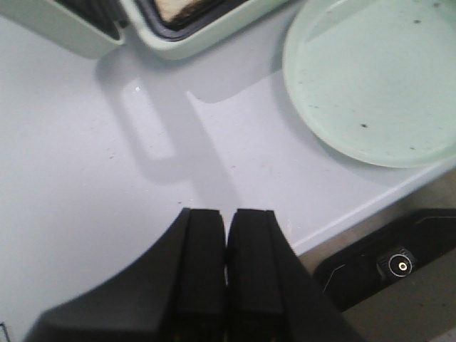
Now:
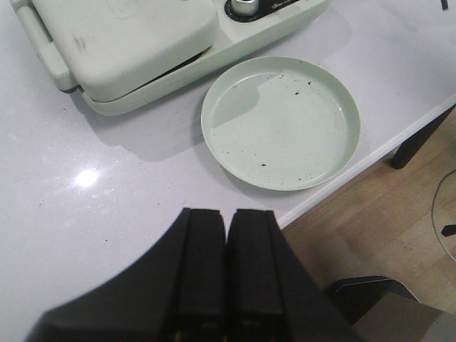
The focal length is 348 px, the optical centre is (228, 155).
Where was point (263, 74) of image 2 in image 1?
out of view
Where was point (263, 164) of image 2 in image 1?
[363, 125]
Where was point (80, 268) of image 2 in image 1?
[152, 232]
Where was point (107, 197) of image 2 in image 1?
[176, 156]
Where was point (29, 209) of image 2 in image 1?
[96, 165]
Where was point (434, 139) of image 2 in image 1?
out of view
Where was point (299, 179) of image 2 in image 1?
[412, 148]
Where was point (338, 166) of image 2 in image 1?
out of view
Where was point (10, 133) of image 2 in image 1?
[68, 75]
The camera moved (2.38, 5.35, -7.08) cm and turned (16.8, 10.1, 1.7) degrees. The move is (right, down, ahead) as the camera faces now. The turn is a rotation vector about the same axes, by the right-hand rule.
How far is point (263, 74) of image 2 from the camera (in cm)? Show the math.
In image 1: out of view, so can't triangulate
Estimated depth ~ 45.6 cm
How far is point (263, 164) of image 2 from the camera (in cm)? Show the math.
In image 1: (363, 125)
Lens distortion: small
With the camera's turn undone = (363, 125) rotated by (-16.8, -10.1, -1.7) degrees = (298, 224)
Disparity in y = 224 - 164 = 60 px
Pixels from centre = 224 - 155 = 69 px
Depth = (focal length * move down - pixels from centre * move ahead) / disparity = (348 * 5.35 - 69 * (-7.08)) / 60 = (1861.8 - (-488.52)) / 60 = 2350.32 / 60 = 39.2 cm
